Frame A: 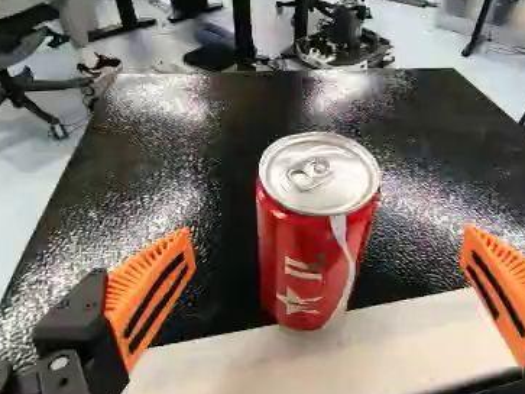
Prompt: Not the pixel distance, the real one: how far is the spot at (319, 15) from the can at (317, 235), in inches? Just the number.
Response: 124.3

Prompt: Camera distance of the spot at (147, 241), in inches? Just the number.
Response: 10.7

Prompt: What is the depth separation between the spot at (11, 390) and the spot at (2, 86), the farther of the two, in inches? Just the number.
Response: 62.5

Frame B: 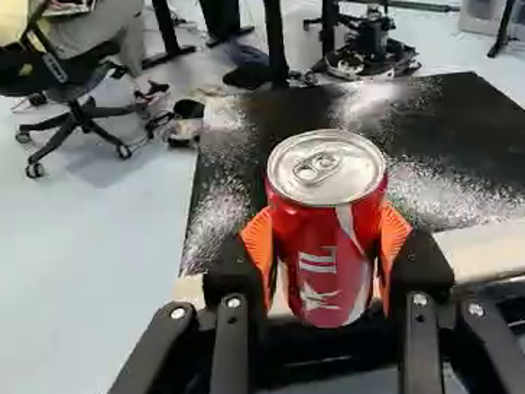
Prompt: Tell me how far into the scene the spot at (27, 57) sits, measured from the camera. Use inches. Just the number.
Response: 55.7

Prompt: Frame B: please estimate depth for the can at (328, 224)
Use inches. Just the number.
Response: 6.1

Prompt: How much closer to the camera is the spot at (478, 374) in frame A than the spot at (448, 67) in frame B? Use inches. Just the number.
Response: 87.9

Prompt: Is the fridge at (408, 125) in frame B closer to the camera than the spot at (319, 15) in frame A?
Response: Yes

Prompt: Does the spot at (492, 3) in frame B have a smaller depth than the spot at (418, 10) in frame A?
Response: Yes

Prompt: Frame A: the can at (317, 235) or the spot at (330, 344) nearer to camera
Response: can at (317, 235)

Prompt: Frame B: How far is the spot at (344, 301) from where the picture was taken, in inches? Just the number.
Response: 7.6

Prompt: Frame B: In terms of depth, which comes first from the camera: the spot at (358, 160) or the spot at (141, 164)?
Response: spot at (358, 160)

